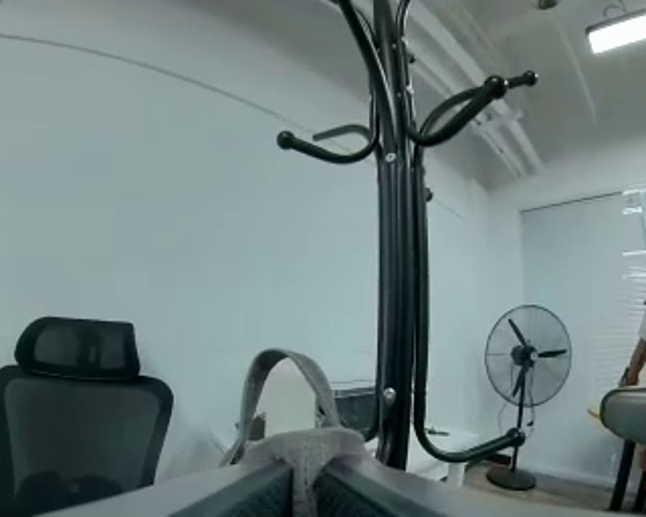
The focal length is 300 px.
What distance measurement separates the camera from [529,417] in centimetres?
220.6

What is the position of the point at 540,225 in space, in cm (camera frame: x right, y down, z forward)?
(208.5, -38.1, 267.6)

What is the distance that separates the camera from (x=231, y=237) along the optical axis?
1232mm

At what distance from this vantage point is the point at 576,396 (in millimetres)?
2042

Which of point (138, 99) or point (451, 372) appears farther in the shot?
point (451, 372)

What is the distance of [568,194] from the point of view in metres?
2.524

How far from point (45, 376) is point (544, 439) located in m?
3.383

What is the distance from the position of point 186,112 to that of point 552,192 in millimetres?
3124

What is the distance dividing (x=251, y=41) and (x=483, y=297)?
265.1 cm

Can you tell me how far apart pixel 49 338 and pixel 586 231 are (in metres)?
3.608

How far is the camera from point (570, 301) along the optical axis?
231.3cm

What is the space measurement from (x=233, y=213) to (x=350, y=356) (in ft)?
2.989

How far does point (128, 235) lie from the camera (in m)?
0.977

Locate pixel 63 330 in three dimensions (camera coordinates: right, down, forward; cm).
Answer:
(-75.6, 18.2, 70.5)

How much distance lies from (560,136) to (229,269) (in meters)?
3.393

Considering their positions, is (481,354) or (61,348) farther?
(481,354)

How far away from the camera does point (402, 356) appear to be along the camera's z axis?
0.286 metres

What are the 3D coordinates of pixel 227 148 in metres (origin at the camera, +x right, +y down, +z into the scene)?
(-0.410, -0.490, 1.297)

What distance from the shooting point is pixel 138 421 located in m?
0.686

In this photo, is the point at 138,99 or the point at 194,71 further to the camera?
the point at 194,71

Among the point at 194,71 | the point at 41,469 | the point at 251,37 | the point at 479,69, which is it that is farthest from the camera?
the point at 479,69

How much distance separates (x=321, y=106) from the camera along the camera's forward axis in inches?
68.18

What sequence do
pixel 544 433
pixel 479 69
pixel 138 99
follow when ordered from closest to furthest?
pixel 138 99, pixel 479 69, pixel 544 433
